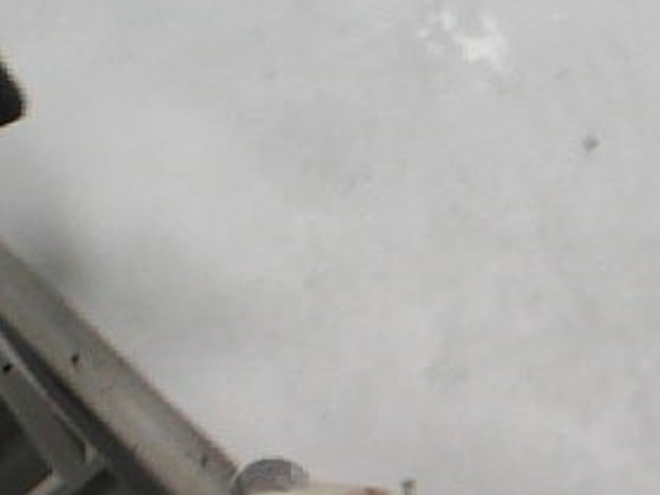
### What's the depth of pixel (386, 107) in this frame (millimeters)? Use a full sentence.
The depth of pixel (386, 107) is 285 millimeters.

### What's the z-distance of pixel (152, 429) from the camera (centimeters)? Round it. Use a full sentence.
Along the camera's viewing axis, pixel (152, 429) is 33 centimeters out.

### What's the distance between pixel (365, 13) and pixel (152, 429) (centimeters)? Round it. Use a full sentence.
The actual distance between pixel (365, 13) and pixel (152, 429) is close to 13 centimeters.

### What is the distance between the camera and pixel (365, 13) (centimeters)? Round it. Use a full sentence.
The estimated depth of pixel (365, 13) from the camera is 29 centimeters.

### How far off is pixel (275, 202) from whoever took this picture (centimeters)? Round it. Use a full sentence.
Seen from the camera, pixel (275, 202) lies at a depth of 31 centimeters.

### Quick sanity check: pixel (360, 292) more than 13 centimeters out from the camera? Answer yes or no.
Yes.

